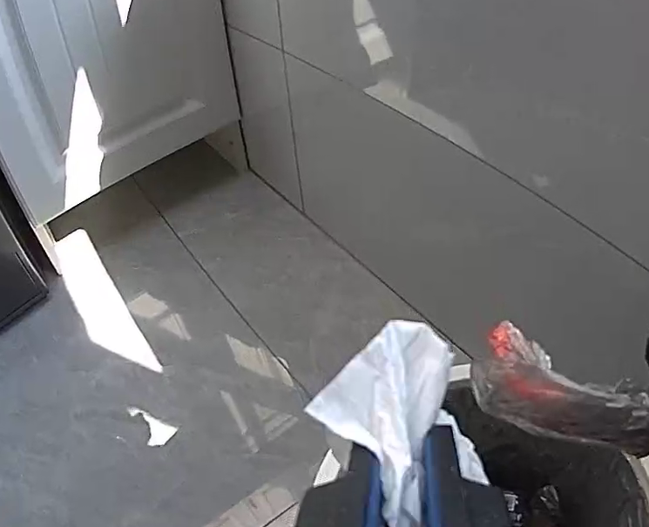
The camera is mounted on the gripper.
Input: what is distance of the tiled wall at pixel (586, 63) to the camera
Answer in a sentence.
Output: It's about 333 mm away.
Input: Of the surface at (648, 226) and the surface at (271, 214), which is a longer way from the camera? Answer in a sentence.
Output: The surface at (271, 214) sits farther back.
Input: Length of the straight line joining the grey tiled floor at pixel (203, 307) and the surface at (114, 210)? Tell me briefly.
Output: 338 mm
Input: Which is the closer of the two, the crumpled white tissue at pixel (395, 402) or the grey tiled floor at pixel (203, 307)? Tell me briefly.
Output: Looks like the crumpled white tissue.
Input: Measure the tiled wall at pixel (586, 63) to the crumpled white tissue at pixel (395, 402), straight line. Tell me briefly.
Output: 328 mm or so.
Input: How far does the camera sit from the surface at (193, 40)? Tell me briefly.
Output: Roughly 785 mm from the viewpoint.
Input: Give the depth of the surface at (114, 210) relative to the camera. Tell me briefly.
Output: Roughly 984 mm.
